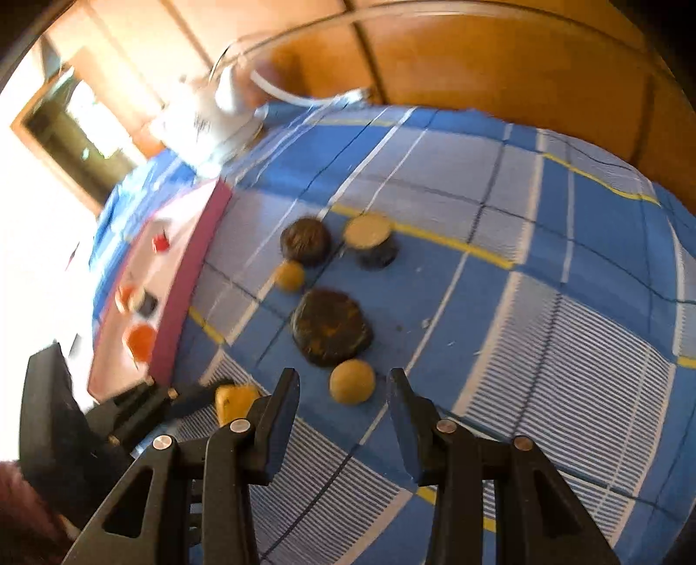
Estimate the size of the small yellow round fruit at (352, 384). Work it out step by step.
Real size ~ 2.6 cm
Edges: (352, 359), (352, 404)
Size in pixels = 404 - 359 = 45 px
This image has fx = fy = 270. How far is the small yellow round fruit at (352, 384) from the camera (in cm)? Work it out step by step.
Depth = focal length * real size / size in pixels = 270 * 2.6 / 45 = 15.6 cm
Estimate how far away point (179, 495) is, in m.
0.05
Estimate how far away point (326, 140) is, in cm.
29.7
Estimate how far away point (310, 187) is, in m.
0.26
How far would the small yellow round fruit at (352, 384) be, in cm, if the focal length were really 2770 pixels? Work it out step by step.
Depth = focal length * real size / size in pixels = 2770 * 2.6 / 45 = 160.0 cm
